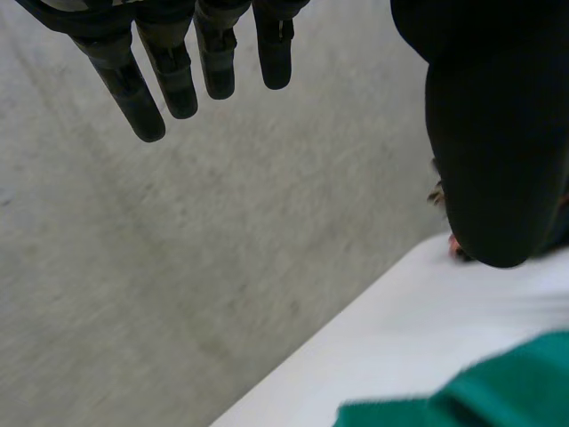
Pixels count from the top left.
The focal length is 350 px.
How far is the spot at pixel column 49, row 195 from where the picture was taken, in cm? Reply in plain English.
Looking through the camera, the spot at pixel column 49, row 195 is about 58cm away.

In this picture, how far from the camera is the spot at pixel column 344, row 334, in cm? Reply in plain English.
Measured from the camera, the spot at pixel column 344, row 334 is 65cm away.

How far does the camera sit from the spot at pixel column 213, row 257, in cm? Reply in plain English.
The camera is separated from the spot at pixel column 213, row 257 by 68cm.

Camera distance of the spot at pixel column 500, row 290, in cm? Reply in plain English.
The estimated depth of the spot at pixel column 500, row 290 from the camera is 48cm.

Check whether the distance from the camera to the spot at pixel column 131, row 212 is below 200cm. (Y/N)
Y

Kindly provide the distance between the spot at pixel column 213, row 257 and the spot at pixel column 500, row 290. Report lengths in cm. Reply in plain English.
The spot at pixel column 213, row 257 and the spot at pixel column 500, row 290 sit about 48cm from each other.

